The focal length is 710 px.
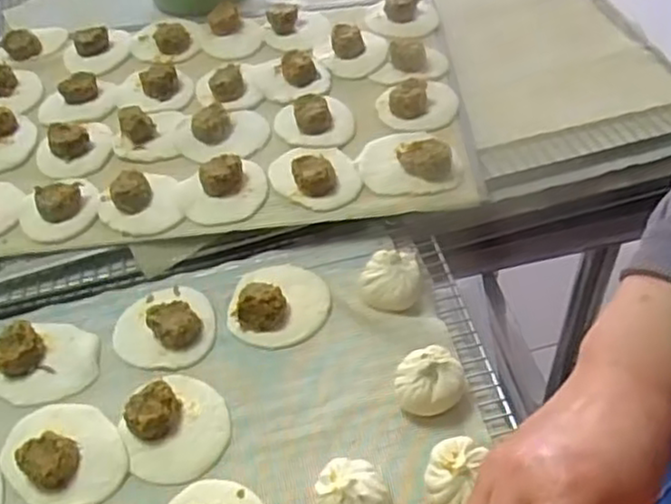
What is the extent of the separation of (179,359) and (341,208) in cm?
21.2

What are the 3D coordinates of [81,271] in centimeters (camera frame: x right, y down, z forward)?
(-25.5, 2.0, 71.4)

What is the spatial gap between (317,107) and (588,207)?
12.45 inches

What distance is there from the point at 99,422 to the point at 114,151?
0.33 metres

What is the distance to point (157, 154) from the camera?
787 mm

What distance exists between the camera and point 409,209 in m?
0.71

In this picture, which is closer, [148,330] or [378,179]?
[148,330]

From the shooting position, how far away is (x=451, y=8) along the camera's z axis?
947 millimetres

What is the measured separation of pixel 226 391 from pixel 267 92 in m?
0.39

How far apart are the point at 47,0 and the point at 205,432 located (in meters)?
0.80

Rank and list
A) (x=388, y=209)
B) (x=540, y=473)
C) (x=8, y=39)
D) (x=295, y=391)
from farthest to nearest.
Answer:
1. (x=8, y=39)
2. (x=388, y=209)
3. (x=295, y=391)
4. (x=540, y=473)

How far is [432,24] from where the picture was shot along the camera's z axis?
3.010 feet

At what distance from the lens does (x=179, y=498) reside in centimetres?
55.0

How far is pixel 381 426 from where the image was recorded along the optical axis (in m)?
0.58

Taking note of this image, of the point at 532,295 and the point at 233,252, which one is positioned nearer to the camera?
the point at 233,252

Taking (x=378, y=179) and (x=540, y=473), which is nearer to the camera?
(x=540, y=473)

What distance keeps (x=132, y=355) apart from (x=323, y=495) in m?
0.23

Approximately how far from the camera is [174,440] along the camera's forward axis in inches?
22.98

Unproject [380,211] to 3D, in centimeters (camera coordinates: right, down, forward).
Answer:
(4.5, -4.0, 70.7)

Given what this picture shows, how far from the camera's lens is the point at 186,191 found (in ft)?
2.45

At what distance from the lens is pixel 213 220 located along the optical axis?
715 millimetres

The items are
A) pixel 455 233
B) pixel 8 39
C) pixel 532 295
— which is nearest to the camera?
pixel 455 233

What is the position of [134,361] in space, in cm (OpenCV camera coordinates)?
(-18.2, 9.9, 64.4)
